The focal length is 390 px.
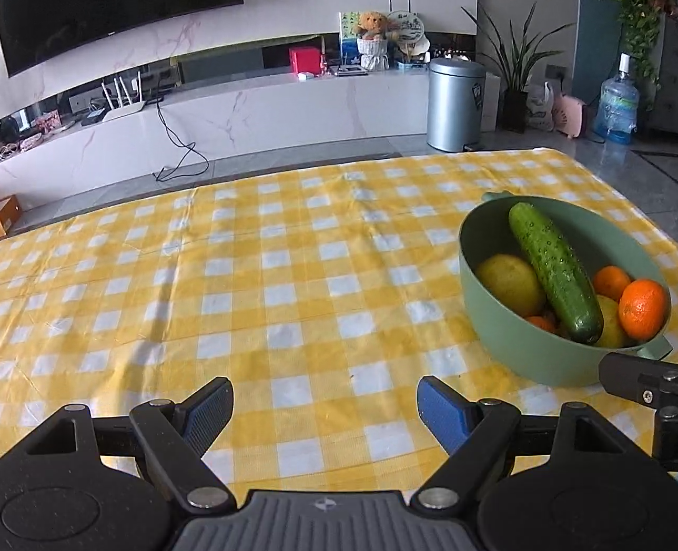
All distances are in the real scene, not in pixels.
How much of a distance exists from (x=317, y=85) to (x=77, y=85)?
1.21 metres

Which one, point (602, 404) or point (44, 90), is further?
point (44, 90)

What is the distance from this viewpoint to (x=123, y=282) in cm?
40.2

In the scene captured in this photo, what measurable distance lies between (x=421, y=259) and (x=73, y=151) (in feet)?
5.75

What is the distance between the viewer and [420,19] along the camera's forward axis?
63.70 inches

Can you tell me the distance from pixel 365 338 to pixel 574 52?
102.11 inches

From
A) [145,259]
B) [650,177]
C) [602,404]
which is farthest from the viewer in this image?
[650,177]

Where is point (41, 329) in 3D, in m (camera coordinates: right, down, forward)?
(-0.333, 0.058, 0.345)

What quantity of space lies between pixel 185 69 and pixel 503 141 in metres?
1.60

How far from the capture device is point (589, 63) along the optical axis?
6.206ft

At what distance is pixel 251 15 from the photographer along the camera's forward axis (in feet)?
4.92

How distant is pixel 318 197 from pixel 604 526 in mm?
502

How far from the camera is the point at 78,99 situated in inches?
59.51

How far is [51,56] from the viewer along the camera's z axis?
124.8 centimetres

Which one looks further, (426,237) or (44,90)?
(44,90)

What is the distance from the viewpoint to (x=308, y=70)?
5.370 feet

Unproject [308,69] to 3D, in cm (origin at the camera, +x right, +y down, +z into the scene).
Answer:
(-13.3, -95.4, 163.5)

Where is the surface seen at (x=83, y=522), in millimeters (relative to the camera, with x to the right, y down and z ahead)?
(-39, 37, 41)

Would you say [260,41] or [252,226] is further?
[260,41]

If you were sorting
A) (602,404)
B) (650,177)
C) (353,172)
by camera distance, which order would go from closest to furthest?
(602,404) → (353,172) → (650,177)

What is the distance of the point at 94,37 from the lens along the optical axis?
50.21 inches

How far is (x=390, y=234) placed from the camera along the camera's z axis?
1.459 feet

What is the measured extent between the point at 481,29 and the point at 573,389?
2108 mm
